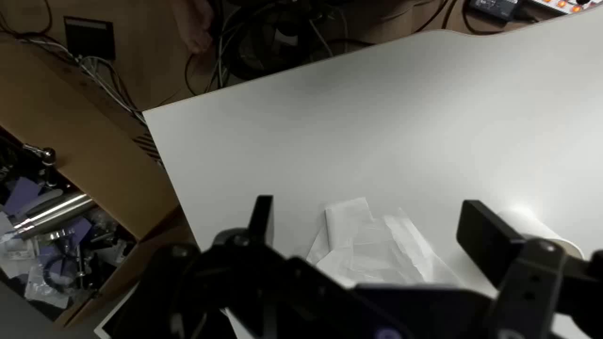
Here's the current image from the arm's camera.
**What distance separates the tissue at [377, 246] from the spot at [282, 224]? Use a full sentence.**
The distance separating the tissue at [377, 246] and the spot at [282, 224] is roughly 16.8 centimeters.

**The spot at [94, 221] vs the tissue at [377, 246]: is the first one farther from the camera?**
Yes

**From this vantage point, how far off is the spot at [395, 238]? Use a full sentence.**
The photo places the spot at [395, 238] at a depth of 56.5 centimeters.

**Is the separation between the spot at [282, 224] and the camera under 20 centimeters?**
No

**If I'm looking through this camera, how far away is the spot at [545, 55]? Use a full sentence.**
The distance between the lens and the spot at [545, 55] is 45.4 centimeters.

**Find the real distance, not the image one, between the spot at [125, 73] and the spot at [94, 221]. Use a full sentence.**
A string stretched from the spot at [125, 73] to the spot at [94, 221] would measure 59.8 centimeters.

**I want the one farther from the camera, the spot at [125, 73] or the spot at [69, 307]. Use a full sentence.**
For the spot at [125, 73] versus the spot at [69, 307], the deeper object is the spot at [125, 73].

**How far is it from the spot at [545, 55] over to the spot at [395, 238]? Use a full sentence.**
distance from the spot at [545, 55] to the spot at [395, 238] is roughly 33.1 centimeters

